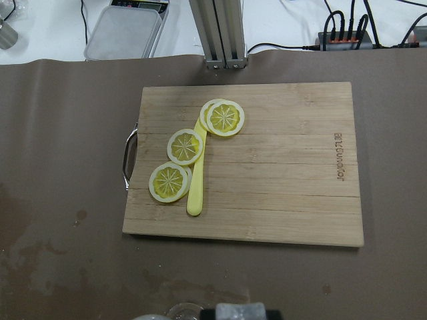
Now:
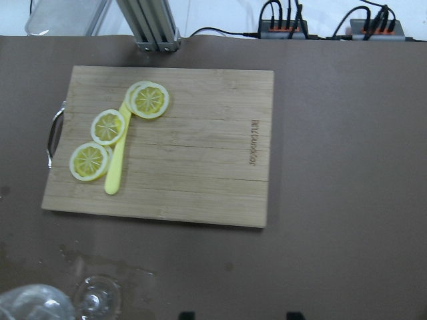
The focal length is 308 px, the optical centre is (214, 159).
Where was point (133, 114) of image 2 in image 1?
[208, 132]
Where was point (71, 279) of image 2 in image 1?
[157, 305]
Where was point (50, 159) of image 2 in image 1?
[127, 181]
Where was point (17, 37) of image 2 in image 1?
[79, 62]
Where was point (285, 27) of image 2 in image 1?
[347, 38]
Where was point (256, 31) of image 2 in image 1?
[314, 43]
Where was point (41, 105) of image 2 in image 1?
[112, 127]
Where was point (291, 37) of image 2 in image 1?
[357, 48]
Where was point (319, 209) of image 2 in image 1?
[417, 223]
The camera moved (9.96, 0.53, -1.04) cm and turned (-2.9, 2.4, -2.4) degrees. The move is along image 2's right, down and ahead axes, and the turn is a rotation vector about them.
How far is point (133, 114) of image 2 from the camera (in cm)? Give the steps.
Match in image 1: (208, 132)
Lens distortion: small
Corrected for the turn = (208, 132) rotated by (2.9, -2.4, 2.4) degrees = (196, 116)
Shift in x = 196 - 133 = 63 px
Pixels from centre = 196 - 214 = -18 px
Depth = (focal length × move right - pixels from centre × move ahead) / shift = (308 × 9.96 - (-18) × (-1.04)) / 63 = (3067.68 - 18.72) / 63 = 3048.96 / 63 = 48.4 cm
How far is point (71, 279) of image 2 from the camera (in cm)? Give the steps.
Match in image 1: (157, 305)
Lens distortion: small
Corrected for the turn = (157, 305) rotated by (2.9, -2.4, 2.4) degrees = (139, 285)
Shift in x = 139 - 71 = 68 px
Pixels from centre = 139 - 214 = -75 px
Depth = (focal length × move right - pixels from centre × move ahead) / shift = (308 × 9.96 - (-75) × (-1.04)) / 68 = (3067.68 - 78) / 68 = 2989.68 / 68 = 44.0 cm
